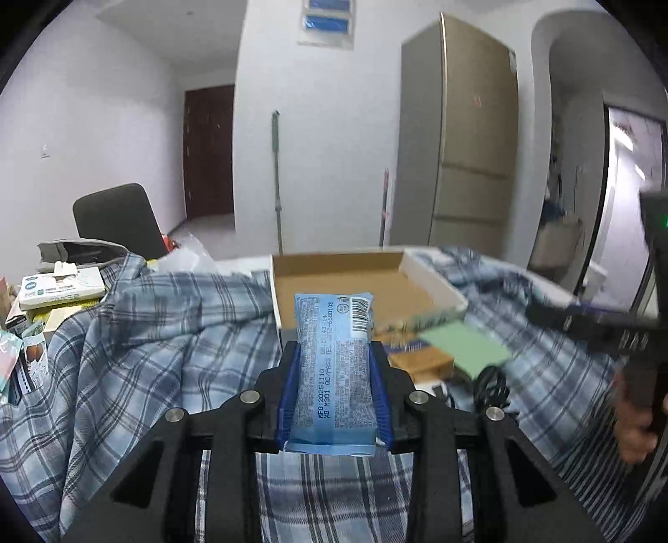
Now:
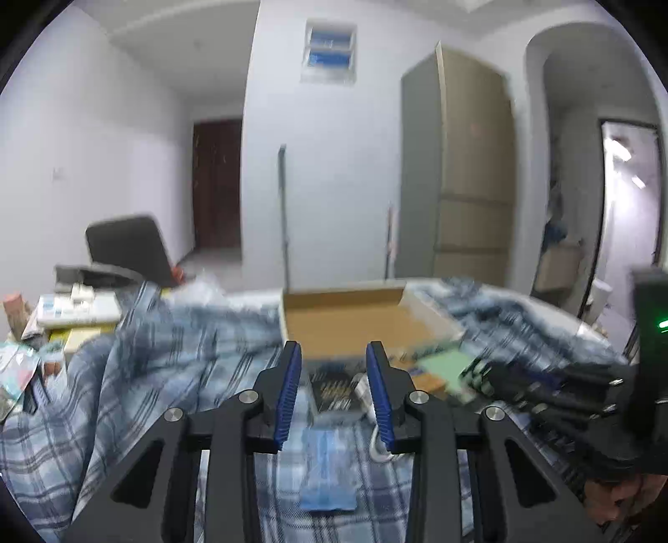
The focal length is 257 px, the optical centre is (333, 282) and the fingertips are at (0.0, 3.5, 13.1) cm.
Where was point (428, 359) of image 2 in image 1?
[430, 331]
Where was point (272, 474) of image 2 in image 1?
[262, 460]
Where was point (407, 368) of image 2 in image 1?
[409, 342]
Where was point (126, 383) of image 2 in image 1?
[106, 362]
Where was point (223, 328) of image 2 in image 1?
[208, 298]
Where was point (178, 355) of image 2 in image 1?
[161, 329]
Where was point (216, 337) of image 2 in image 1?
[201, 308]
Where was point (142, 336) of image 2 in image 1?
[122, 310]
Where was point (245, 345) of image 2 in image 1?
[232, 315]
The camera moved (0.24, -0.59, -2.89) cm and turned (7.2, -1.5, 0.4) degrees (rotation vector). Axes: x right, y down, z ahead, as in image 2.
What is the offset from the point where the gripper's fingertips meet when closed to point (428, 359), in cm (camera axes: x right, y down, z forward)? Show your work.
Same point in image 1: (430, 331)
Lens distortion: too large to triangulate
Depth by eye: about 30.6 cm
Right of the camera: about 12.2 cm
Down from the camera: about 10.0 cm
From the fingertips = (right, down, depth) - fingertips = (12.2, 10.0, 30.6) - (0.0, 3.5, 13.1) = (12.2, 6.5, 17.5) cm
If I closed now, would that point be between the fingertips? no
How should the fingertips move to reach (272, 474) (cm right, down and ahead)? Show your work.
Same point in image 1: (262, 460)
Lens distortion: too large to triangulate
Depth by eye: about 16.6 cm
Right of the camera: about -5.1 cm
Down from the camera: about 16.1 cm
From the fingertips = (right, down, depth) - fingertips = (-5.1, 16.1, 16.6) - (0.0, 3.5, 13.1) = (-5.1, 12.6, 3.5) cm
If I closed now, would that point be between the fingertips? no
